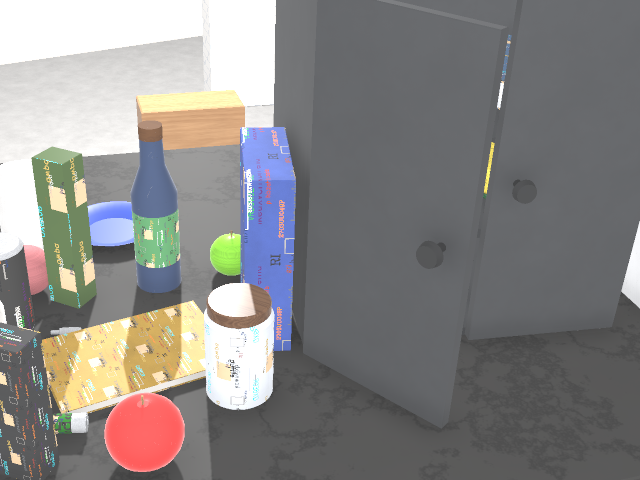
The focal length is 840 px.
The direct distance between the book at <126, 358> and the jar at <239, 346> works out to 0.180 m.
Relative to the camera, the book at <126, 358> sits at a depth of 0.994 m.
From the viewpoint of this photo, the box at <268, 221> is 0.946 m away.
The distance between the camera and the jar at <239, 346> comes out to 0.890 m.
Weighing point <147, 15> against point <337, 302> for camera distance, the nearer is point <337, 302>.
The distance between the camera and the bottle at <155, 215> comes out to 1.080 m.
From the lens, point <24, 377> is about 0.769 m away.
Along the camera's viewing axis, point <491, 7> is 1.155 m out.
